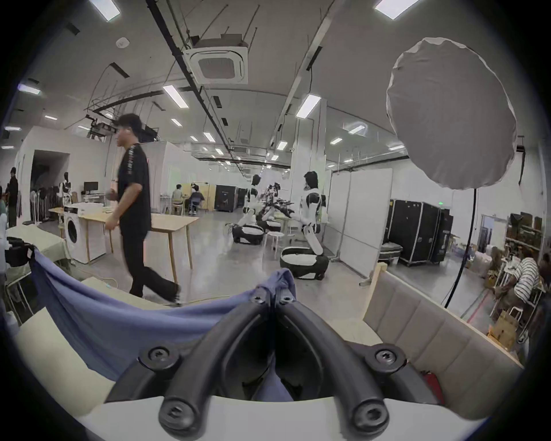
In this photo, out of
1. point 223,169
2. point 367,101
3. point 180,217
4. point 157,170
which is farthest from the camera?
point 223,169

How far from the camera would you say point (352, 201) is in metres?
2.817

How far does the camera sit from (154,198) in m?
5.534

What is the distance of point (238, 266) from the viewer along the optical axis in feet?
8.106

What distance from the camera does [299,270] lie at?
2193 mm

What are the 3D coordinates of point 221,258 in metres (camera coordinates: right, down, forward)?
(-0.950, 0.663, 2.705)

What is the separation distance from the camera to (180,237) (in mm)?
3531

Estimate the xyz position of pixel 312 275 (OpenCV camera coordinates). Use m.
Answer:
(0.522, 0.781, 2.216)

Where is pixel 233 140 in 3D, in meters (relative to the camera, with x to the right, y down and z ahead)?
(-2.242, -4.257, 7.821)

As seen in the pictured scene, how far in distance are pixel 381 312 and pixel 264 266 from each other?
6.851 feet

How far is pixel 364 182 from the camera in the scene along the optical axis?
2.496 metres

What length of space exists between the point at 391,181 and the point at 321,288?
1.825m

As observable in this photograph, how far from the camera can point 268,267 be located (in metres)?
2.571

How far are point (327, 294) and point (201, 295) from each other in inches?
60.41

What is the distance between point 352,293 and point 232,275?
1.692m

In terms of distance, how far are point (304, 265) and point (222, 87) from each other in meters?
6.516

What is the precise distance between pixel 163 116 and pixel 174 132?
1.188 m

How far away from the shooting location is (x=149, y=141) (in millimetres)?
5096

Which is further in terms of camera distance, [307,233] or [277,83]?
[277,83]

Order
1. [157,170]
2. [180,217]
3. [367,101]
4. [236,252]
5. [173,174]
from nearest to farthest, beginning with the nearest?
[180,217], [236,252], [367,101], [157,170], [173,174]

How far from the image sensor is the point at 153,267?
1.943 meters

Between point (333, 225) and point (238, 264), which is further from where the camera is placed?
point (333, 225)

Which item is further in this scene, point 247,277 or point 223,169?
point 223,169
